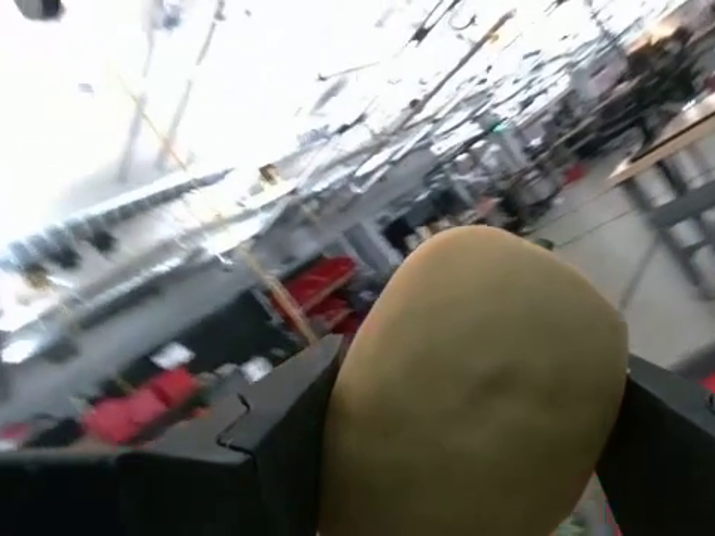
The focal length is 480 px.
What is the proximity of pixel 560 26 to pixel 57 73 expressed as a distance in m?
3.984

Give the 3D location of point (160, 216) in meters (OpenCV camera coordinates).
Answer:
(-1.645, -0.431, 4.267)

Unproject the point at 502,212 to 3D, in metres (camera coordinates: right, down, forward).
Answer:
(1.571, -0.602, 5.092)

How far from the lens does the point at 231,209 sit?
4.534 metres

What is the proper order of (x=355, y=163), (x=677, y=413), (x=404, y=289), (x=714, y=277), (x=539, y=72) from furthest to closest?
(x=355, y=163) > (x=539, y=72) > (x=714, y=277) > (x=404, y=289) > (x=677, y=413)

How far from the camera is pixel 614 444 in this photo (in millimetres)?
78

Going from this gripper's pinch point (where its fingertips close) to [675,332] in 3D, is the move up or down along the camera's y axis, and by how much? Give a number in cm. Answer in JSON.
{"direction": "down", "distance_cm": 30.2}

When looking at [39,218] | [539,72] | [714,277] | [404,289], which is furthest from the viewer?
[539,72]

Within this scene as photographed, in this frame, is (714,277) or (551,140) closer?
(714,277)

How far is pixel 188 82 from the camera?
3.452 meters

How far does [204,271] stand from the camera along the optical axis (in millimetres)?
4528

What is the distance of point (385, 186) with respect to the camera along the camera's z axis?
5.226 metres

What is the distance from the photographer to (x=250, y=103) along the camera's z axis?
394.1cm

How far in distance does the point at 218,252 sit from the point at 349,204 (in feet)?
4.800

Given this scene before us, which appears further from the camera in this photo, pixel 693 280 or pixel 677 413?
pixel 693 280

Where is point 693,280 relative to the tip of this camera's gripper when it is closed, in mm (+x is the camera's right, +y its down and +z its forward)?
(1847, 49, 2391)

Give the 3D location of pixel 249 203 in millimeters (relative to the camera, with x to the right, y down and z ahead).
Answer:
(-984, -599, 4625)

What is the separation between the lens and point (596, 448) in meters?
0.078

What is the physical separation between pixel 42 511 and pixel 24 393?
4555mm

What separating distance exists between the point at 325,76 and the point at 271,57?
578mm

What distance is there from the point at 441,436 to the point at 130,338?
4.486 meters

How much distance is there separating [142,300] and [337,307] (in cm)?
180.2

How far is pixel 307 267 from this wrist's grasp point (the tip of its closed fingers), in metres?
5.041

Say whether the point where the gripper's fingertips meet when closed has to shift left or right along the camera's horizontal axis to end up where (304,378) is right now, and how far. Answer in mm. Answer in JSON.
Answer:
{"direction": "left", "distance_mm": 31}

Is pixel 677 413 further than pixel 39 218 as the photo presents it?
No

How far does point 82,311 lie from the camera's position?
3.876 m

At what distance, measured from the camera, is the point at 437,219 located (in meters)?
5.335
